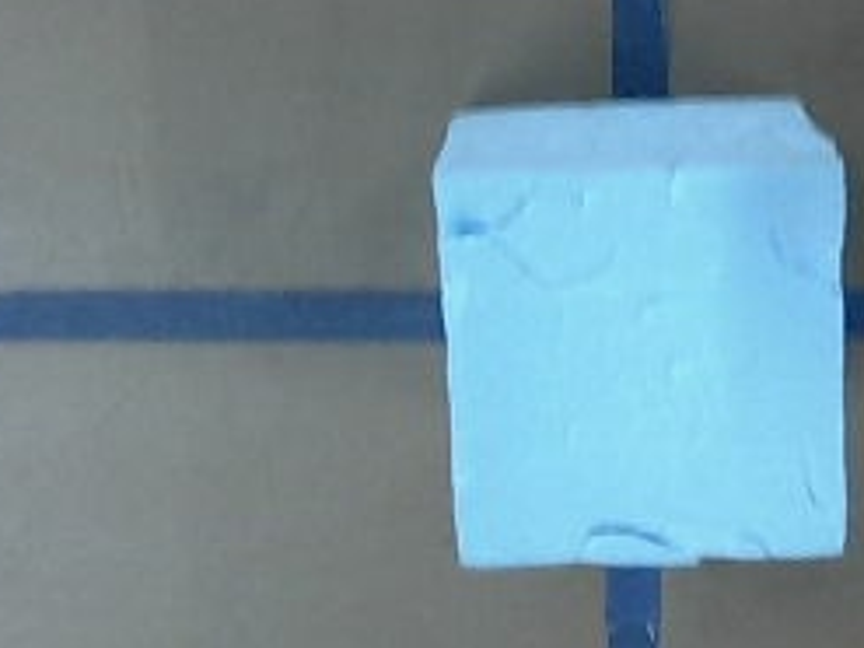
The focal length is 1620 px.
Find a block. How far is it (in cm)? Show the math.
Pixel: (638, 253)
Edges: (444, 342), (839, 326)
Apparent size = √((839 − 444)² + (342 − 326)²) = 395 px
Actual size ≈ 5.8 cm
Depth = focal length × actual size / apparent size = 1620 × 5.8 / 395 = 23.8 cm
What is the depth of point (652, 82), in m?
0.289
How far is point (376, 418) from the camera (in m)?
0.306
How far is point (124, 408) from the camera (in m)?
0.306
